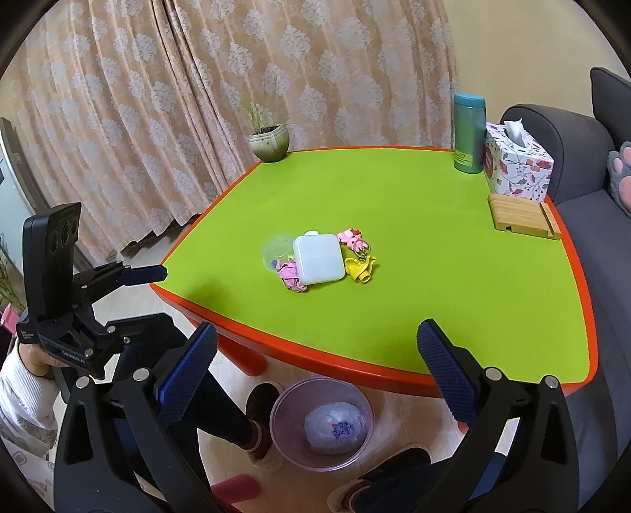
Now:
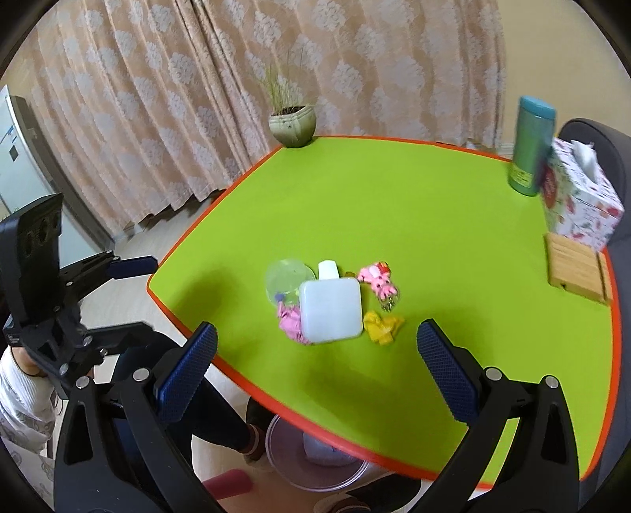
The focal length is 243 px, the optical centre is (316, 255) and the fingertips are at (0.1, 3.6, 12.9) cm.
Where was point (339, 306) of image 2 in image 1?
[325, 254]
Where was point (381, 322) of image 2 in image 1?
[358, 261]
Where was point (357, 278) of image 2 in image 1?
[336, 240]
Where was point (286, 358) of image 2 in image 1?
[286, 305]
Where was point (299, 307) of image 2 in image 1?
[294, 257]
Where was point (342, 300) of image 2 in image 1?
[326, 249]
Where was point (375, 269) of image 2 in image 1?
[349, 232]
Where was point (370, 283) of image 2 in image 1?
[346, 242]
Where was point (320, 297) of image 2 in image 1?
[310, 247]
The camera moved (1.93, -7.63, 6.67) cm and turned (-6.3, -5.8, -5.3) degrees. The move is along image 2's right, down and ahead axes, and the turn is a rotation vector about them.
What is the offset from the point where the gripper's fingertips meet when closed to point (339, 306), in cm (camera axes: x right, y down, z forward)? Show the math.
Match in image 1: (325, 254)
Lens distortion: small
Corrected for the turn = (325, 254) rotated by (6.3, 5.8, 5.3) degrees = (351, 229)
Parallax in y = 229 - 306 = -77 px
Pixels from centre = 229 - 255 = -26 px
Depth = (focal length * move down - pixels from centre * move ahead) / parallax = (243 * (-7.63) - (-26) * 6.67) / (-77) = (-1854.09 - (-173.42)) / (-77) = -1680.67 / (-77) = 21.8 cm
Right of the camera: about 2.2 cm
Down from the camera: about 4.7 cm
Offset = (right, down, depth) - fingertips = (2.2, 4.7, 21.8) - (0.1, 3.6, 12.9) = (2.1, 1.1, 8.9) cm
Between the fingers? no
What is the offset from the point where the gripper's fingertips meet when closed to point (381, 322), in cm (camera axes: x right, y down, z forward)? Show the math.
Match in image 1: (358, 261)
Lens distortion: small
Corrected for the turn = (358, 261) rotated by (6.3, 5.8, 5.3) degrees = (384, 239)
Parallax in y = 239 - 322 = -83 px
Pixels from centre = 239 - 255 = -16 px
Depth = (focal length * move down - pixels from centre * move ahead) / parallax = (243 * (-7.63) - (-16) * 6.67) / (-83) = (-1854.09 - (-106.72)) / (-83) = -1747.37 / (-83) = 21.1 cm
Right of the camera: about 5.9 cm
Down from the camera: about 6.1 cm
Offset = (right, down, depth) - fingertips = (5.9, 6.1, 21.1) - (0.1, 3.6, 12.9) = (5.8, 2.5, 8.2) cm
Between the fingers? no
